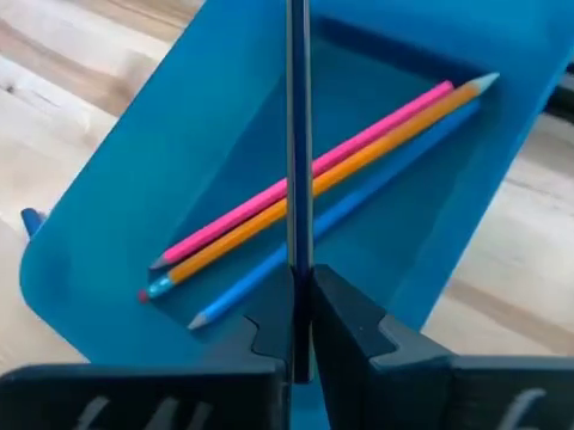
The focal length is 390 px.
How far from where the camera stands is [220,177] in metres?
0.194

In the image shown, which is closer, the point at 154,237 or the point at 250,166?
the point at 154,237

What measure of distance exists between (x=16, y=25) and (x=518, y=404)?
0.344 meters

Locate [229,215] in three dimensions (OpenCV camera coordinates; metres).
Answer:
(-0.027, 0.000, 0.177)

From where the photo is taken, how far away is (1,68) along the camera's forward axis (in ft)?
0.823

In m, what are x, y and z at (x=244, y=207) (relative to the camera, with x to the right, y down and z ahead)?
(-0.020, -0.004, 0.177)

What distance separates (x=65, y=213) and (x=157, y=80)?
0.061 m

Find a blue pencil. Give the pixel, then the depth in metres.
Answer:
(354, 200), 0.176 metres

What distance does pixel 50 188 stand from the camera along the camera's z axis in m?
0.215

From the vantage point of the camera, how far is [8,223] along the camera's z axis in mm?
212

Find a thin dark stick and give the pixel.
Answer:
(295, 131)

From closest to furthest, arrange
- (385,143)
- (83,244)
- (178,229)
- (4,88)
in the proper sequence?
(83,244)
(385,143)
(178,229)
(4,88)

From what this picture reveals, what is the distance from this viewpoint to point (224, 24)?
0.169 meters

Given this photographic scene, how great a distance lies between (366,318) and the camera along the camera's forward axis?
0.074m

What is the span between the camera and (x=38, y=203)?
0.213m

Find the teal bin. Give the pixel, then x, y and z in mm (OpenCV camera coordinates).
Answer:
(117, 215), at (-67, 0, 150)

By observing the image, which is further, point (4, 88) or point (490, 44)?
point (4, 88)

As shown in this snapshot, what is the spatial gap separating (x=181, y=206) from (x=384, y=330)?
0.136 m

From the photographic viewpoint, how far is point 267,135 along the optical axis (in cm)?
19.7

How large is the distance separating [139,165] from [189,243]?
4.2cm
